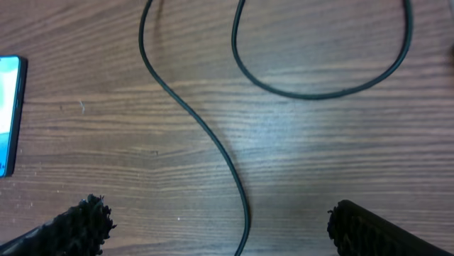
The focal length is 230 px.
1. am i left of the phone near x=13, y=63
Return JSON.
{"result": false}
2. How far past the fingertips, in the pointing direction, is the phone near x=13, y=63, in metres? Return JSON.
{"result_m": 0.231}
